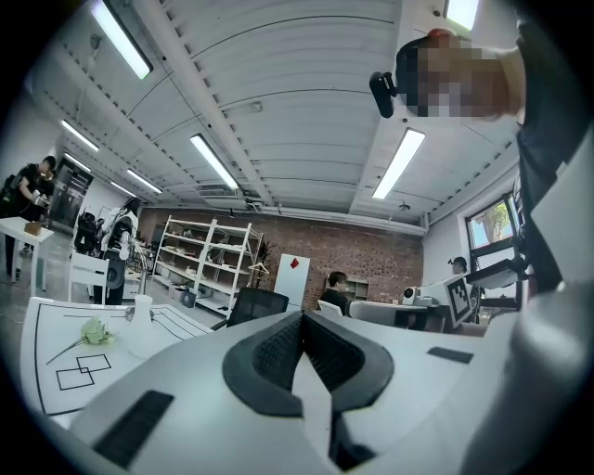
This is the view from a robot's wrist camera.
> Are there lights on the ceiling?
Yes, there are several long lights on the ceiling.
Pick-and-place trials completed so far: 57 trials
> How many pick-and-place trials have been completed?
57 trials
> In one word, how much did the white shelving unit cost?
Unknown
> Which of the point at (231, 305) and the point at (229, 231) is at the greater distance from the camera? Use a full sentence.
Of the point at (231, 305) and the point at (229, 231), the one with the larger depth is the point at (229, 231).
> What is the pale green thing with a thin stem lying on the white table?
A flower
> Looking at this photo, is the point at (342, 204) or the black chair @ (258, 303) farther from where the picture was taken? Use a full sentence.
As for the point at (342, 204) and the black chair @ (258, 303), the farther away is the point at (342, 204).
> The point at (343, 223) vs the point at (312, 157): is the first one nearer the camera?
No
